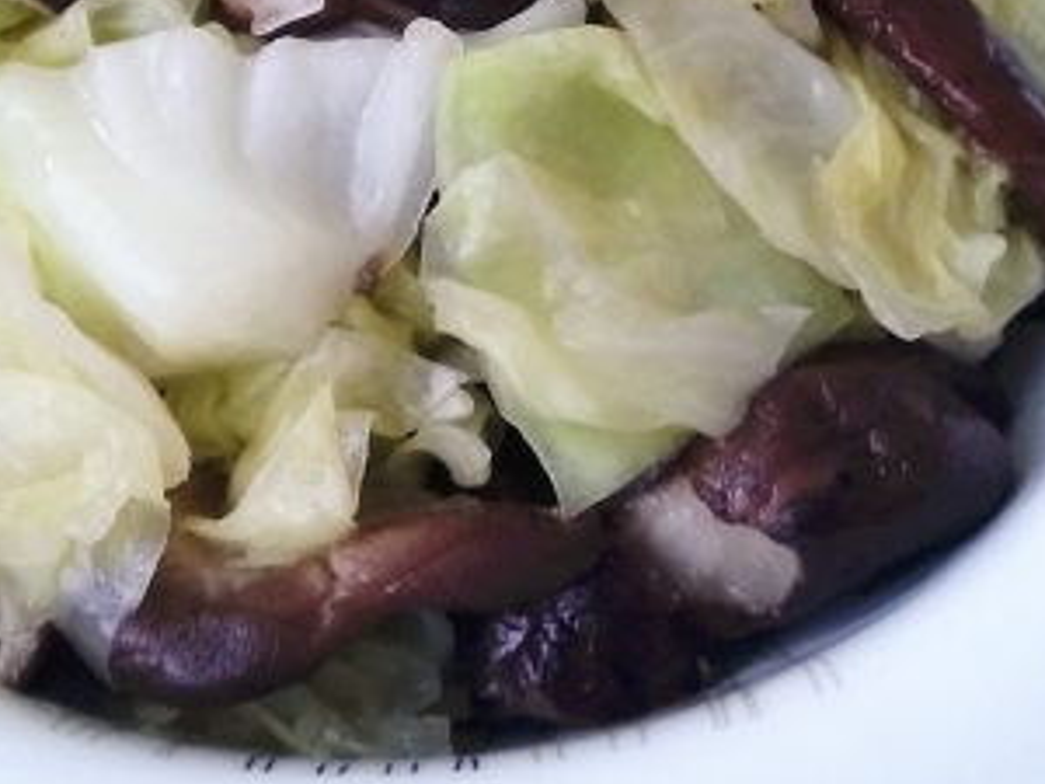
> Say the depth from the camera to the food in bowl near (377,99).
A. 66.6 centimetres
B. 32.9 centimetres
B
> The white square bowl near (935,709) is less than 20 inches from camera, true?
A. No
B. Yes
B
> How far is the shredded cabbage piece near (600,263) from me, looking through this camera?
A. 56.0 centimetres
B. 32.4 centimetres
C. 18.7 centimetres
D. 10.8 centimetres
B
